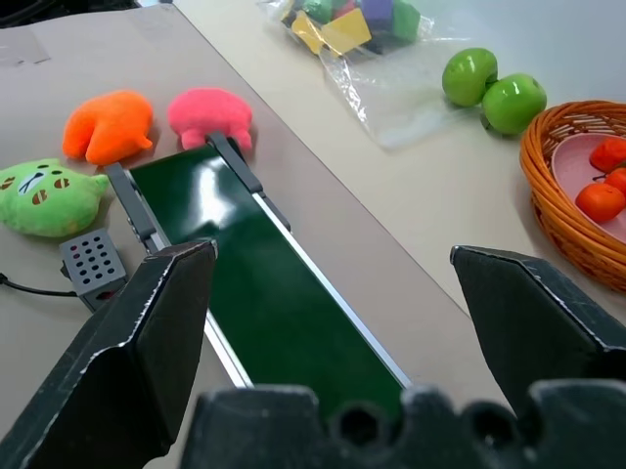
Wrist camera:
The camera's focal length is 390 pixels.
From the lens, the point at (551, 282) is about 69 mm away.
When the point at (483, 130) and the point at (135, 197) are compared by distance to the camera, the closer is the point at (135, 197).
From the viewpoint of this photo, the point at (180, 258) is 78 mm away.
Weighing the point at (282, 105) against the point at (60, 241) for camera distance, the nearer is the point at (60, 241).
Along the camera's viewing axis, the point at (373, 134) is 484 mm out.
